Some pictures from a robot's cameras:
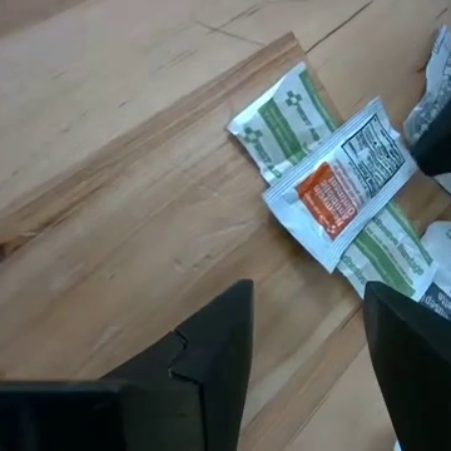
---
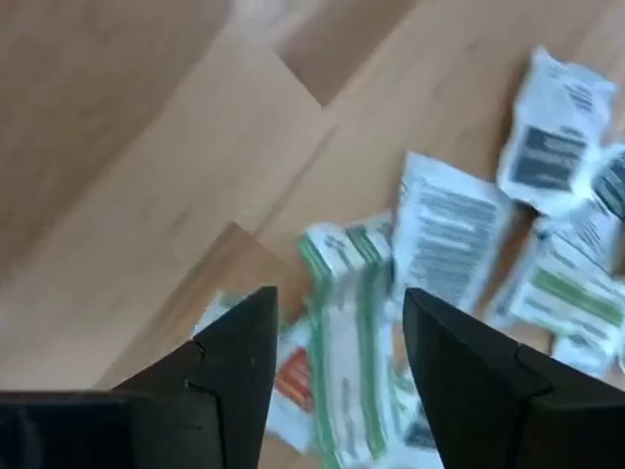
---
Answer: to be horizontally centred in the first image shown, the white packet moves left.
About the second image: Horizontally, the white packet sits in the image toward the right.
